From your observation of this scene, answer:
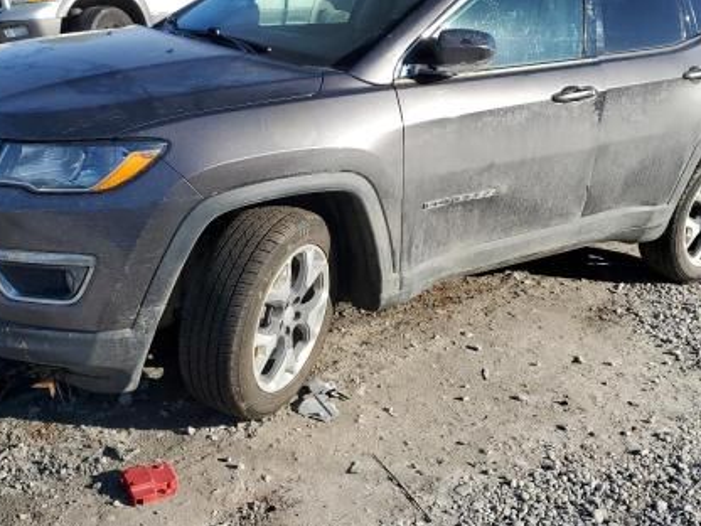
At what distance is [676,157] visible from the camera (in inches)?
185

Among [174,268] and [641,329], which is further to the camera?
[641,329]

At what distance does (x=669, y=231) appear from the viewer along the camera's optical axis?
5034 mm

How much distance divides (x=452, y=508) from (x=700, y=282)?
2.99 meters

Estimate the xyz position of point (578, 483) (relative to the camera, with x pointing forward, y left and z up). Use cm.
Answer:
(329, -82, -79)

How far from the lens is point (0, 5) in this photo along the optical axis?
8.91 meters

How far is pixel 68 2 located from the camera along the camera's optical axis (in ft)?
29.2

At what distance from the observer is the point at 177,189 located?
2.90m

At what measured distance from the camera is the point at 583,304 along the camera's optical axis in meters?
4.95

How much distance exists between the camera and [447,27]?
3.72 metres

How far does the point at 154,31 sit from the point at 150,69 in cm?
99

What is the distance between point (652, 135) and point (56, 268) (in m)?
3.02

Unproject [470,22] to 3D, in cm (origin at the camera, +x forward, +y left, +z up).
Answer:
(382, -52, 103)

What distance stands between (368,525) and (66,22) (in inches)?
294

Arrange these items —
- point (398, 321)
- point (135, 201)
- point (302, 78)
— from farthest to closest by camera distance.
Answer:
point (398, 321), point (302, 78), point (135, 201)

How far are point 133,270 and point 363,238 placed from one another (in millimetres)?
933

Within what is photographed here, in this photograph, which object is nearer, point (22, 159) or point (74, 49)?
point (22, 159)

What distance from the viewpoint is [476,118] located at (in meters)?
3.68

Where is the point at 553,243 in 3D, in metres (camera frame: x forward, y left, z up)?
(4.26, -0.96, 0.09)

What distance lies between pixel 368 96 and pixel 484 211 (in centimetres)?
79

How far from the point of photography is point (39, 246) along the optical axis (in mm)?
2855

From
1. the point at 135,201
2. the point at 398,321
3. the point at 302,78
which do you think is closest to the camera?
the point at 135,201

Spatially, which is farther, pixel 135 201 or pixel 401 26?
pixel 401 26
